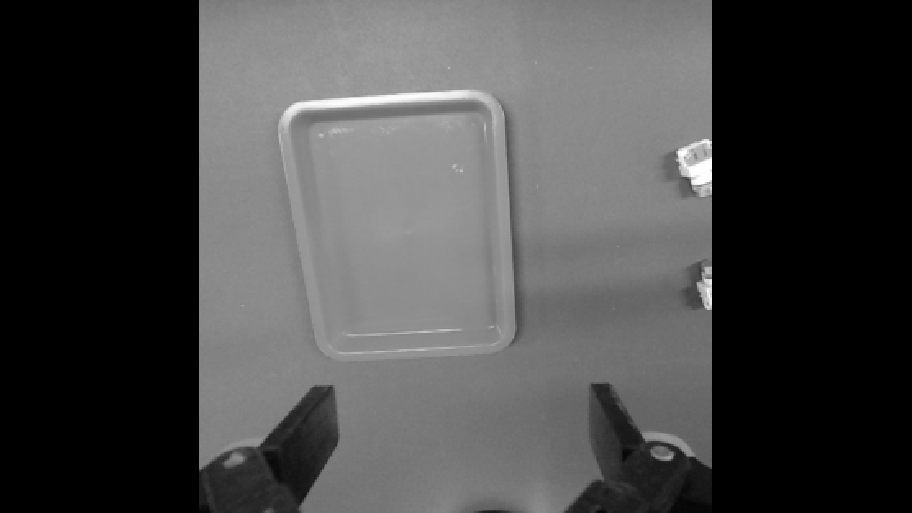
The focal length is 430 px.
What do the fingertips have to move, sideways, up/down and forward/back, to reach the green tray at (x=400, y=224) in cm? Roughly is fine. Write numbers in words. Left by eleven centimetres; up by six centimetres; forward by forty centimetres
